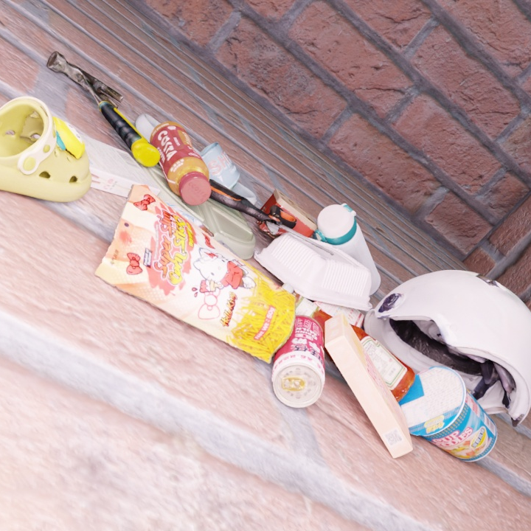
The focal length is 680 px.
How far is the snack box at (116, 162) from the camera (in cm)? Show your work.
Edge pixels: (83, 137), (159, 192)
True size ~ 11.6 cm
Size in pixels = sqrt((159 - 83)**2 + (192 - 137)**2) = 94 px
Distance = focal length * true size / size in pixels = 680 * 11.6 / 94 = 83.9 cm
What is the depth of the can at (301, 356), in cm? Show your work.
Edge pixels: (298, 315), (298, 408)
True size ~ 10.0 cm
Size in pixels = 408 - 315 = 93 px
Distance = focal length * true size / size in pixels = 680 * 10.0 / 93 = 73.1 cm
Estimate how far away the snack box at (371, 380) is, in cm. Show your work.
Edge pixels: (327, 319), (409, 453)
True size ~ 18.2 cm
Size in pixels = sqrt((409 - 327)**2 + (453 - 319)**2) = 157 px
Distance = focal length * true size / size in pixels = 680 * 18.2 / 157 = 78.8 cm
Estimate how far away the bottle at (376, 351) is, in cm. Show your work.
Edge pixels: (296, 294), (409, 389)
True size ~ 19.1 cm
Size in pixels = sqrt((409 - 296)**2 + (389 - 294)**2) = 148 px
Distance = focal length * true size / size in pixels = 680 * 19.1 / 148 = 87.8 cm
